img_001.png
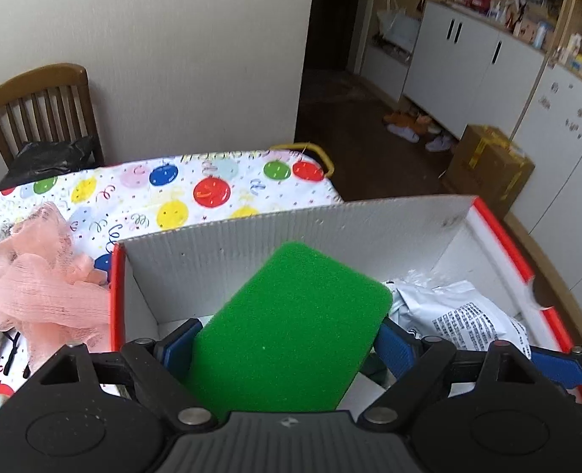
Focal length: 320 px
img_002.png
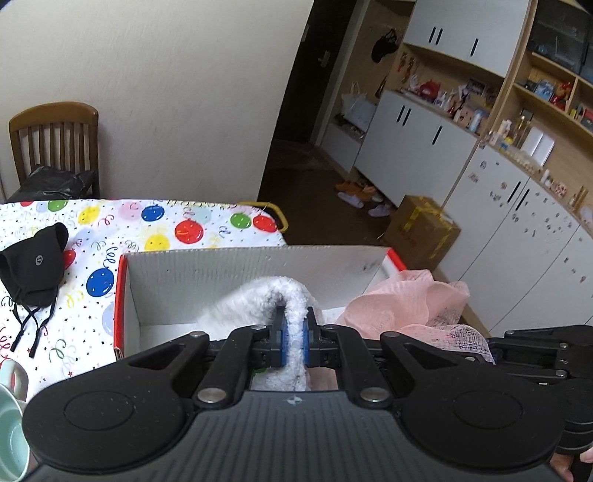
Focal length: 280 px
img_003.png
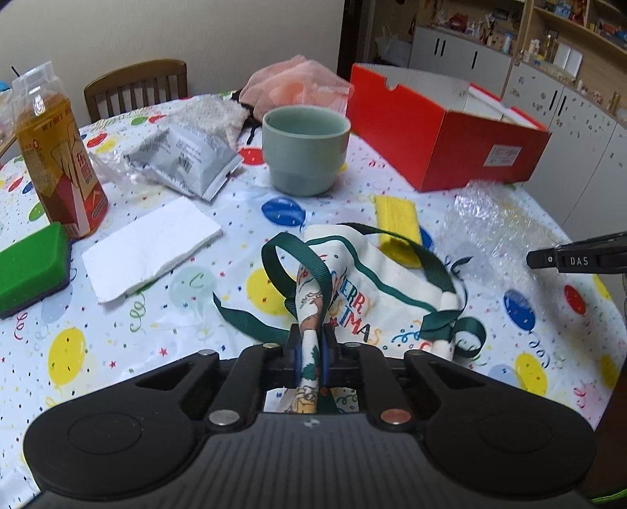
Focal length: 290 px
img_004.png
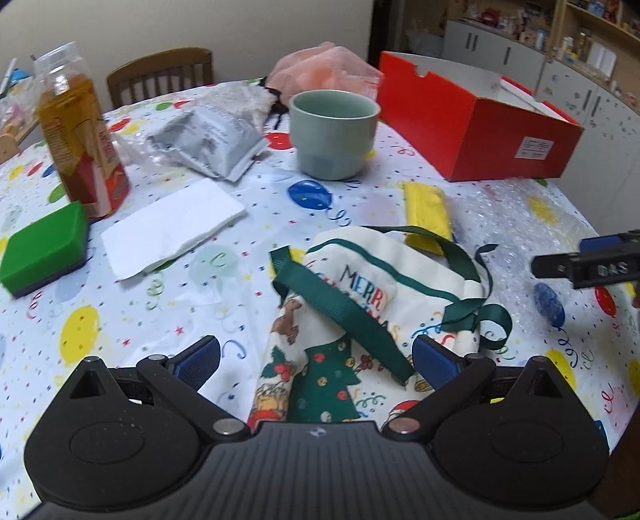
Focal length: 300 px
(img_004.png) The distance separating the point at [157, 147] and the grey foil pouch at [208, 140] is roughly 3 inches.
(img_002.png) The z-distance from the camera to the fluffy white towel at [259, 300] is 6 inches.
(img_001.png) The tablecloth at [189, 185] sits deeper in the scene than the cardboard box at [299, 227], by 6 inches.
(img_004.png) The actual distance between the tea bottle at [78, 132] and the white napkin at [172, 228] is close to 5 inches.
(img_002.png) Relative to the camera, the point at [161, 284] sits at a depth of 9 inches.
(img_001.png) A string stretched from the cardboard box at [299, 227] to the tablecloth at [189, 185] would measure 8 inches.
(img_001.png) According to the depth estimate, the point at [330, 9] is 86 inches from the camera.
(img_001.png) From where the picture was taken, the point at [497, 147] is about 50 inches away.
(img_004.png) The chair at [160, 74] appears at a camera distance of 35 inches.
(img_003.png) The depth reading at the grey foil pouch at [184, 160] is 11 inches.
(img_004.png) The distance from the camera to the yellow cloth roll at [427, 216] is 10 inches.
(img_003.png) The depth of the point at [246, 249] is 10 inches.
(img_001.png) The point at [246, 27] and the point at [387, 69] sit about 71 inches from each other.
